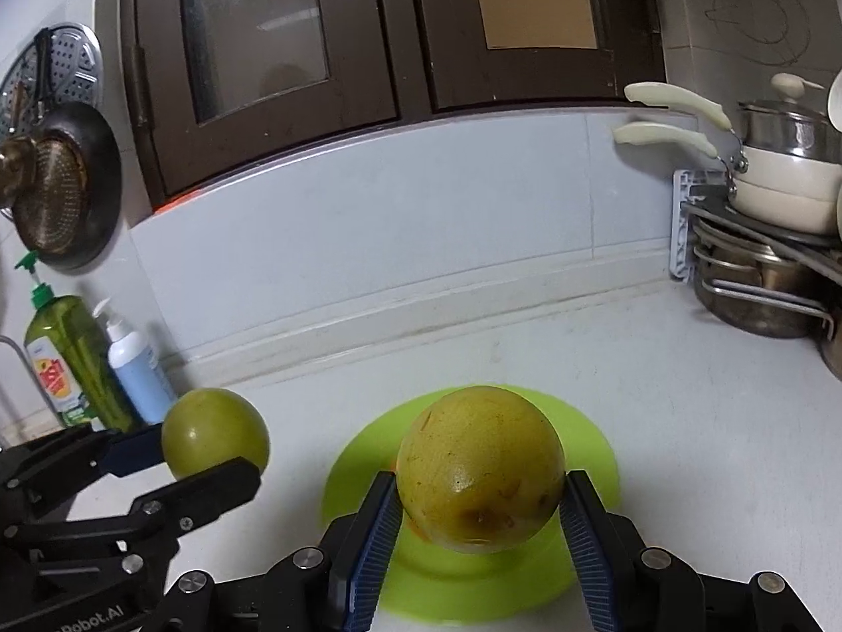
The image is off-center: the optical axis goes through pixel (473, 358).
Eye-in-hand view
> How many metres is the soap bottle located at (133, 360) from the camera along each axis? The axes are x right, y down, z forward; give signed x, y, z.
[-0.408, -0.011, 0.352]
